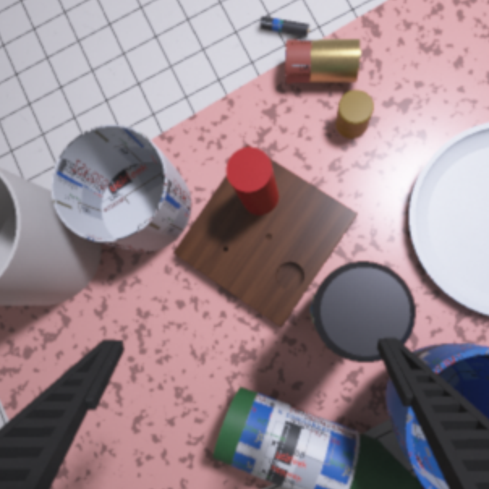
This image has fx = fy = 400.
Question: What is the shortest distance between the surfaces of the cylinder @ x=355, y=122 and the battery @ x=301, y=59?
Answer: Approx. 1.7 centimetres.

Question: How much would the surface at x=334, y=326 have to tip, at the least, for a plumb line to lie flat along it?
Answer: Approx. 89°.

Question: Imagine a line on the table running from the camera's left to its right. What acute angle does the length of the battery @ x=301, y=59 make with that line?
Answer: Approx. 3°.

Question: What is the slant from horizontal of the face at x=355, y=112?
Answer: Approx. 1°.

